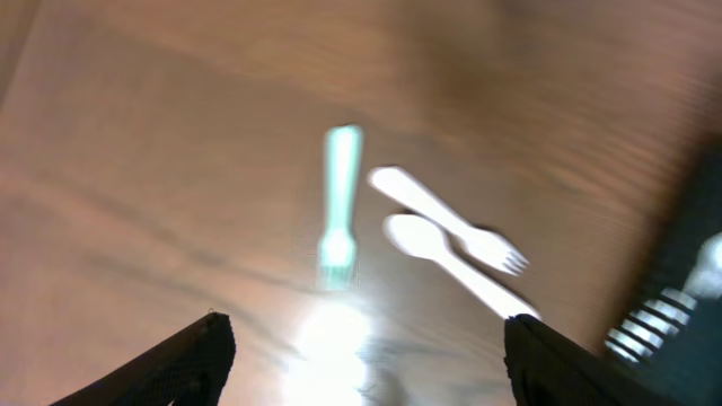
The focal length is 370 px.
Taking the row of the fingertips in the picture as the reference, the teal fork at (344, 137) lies above it.
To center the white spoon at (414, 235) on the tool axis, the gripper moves 4.9 centimetres to the right and 11.1 centimetres down.
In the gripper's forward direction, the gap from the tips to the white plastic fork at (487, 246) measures 22.6 centimetres.
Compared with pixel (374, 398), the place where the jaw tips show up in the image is higher.
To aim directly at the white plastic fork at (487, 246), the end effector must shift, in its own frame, down.
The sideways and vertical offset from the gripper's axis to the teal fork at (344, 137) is 1.9 centimetres to the left and 2.8 centimetres down.
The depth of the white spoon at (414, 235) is 35.5 centimetres.
